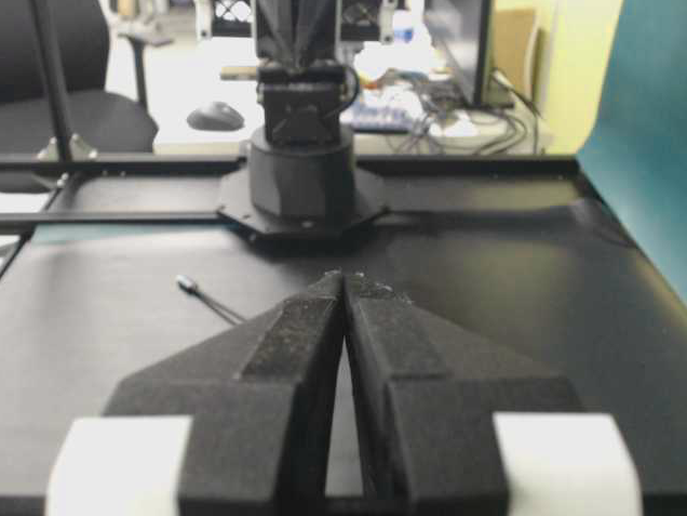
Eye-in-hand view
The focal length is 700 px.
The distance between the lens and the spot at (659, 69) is 27.2 inches.
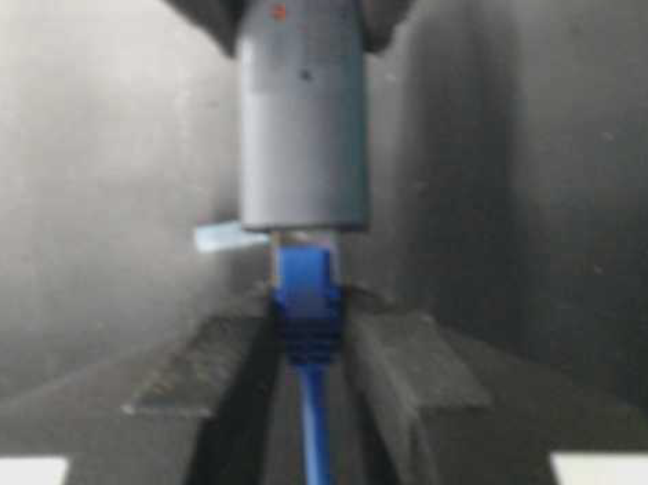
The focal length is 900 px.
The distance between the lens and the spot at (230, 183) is 9.4 inches.
